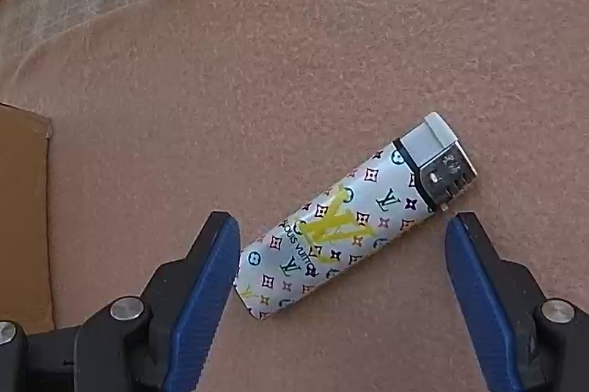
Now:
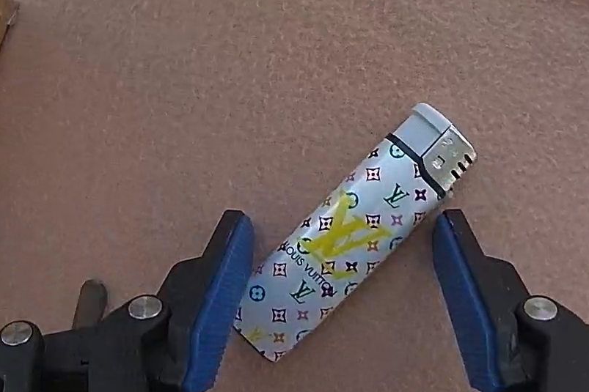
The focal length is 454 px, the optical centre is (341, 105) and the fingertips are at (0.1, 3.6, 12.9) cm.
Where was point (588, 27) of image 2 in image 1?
out of view
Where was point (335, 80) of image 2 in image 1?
[291, 93]
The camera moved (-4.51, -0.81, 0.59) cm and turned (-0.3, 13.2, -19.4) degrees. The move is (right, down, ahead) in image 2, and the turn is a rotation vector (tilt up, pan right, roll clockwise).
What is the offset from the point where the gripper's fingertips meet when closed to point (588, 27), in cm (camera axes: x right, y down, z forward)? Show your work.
Match in image 1: out of view, so can't triangulate
Depth by eye ≈ 13.8 cm
Right of the camera ≈ 8.5 cm
Down from the camera ≈ -2.7 cm
Offset = (right, down, depth) - fingertips = (8.5, -2.7, 13.8) - (0.1, 3.6, 12.9) = (8.4, -6.3, 0.9) cm
Is that point where the fingertips would close? no
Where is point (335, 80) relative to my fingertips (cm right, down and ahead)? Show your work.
Match in image 1: (291, 93)
Lens distortion: small
Without the rotation = (291, 93) rotated by (0.3, -13.2, 19.4) degrees = (190, 55)
Shift in x = 190 - 335 = -145 px
Pixels from centre = 190 - 341 = -151 px
Depth = (focal length · move right - pixels from centre · move ahead) / shift = (454 · (-4.51) - (-151) · 0.59) / (-145) = (-2047.54 - (-89.09)) / (-145) = -1958.45 / (-145) = 13.5 cm
Right of the camera = (x - centre x) · depth / focal length = (335 - 341) · 13.5 / 454 = -0.2 cm
Down from the camera = (y - centre y) · depth / focal length = (80 - 105) · 13.5 / 454 = -0.7 cm
Offset = (right, down, depth) - fingertips = (-0.2, -0.7, 13.5) - (0.1, 3.6, 12.9) = (-0.3, -4.3, 0.6) cm
Is that point where the fingertips would close? no
